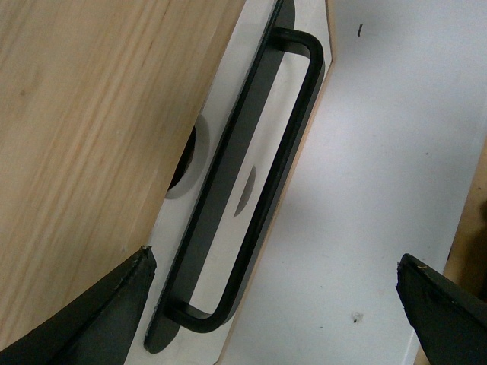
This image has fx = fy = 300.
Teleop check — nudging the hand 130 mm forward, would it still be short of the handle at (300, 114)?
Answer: no
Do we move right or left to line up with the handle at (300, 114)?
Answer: right
